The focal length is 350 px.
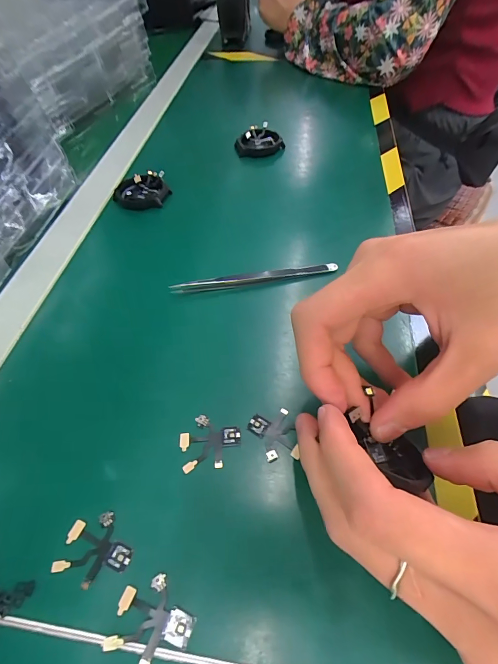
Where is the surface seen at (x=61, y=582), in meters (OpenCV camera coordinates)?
(-0.090, 0.120, 0.166)

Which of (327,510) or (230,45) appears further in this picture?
(230,45)

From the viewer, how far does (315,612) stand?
15.7 cm

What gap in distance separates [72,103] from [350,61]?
15.25 inches

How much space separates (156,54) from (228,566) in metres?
1.046

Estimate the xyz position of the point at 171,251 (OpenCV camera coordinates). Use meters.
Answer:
(-0.143, -0.148, 0.640)

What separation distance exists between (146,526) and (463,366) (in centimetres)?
16.9

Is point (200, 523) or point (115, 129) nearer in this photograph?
point (200, 523)

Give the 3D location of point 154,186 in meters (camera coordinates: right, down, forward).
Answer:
(-0.099, -0.152, 0.365)

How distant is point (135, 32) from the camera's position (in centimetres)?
52.4

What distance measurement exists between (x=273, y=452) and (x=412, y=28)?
1.776 feet

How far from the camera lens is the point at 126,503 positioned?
18.6 cm

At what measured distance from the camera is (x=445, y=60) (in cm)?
53.3

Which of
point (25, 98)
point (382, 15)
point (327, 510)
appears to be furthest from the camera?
point (382, 15)

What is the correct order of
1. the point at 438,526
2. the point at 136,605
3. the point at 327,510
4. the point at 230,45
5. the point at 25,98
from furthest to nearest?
the point at 230,45
the point at 25,98
the point at 136,605
the point at 327,510
the point at 438,526

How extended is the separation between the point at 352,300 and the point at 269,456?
0.105m

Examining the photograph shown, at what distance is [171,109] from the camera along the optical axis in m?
0.516

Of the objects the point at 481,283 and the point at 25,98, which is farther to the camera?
the point at 25,98

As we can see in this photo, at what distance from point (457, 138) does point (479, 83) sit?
80 mm

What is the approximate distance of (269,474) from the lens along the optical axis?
19.2 centimetres

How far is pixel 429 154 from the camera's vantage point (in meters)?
0.641

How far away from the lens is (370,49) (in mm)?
461

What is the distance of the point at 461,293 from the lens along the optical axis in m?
0.136
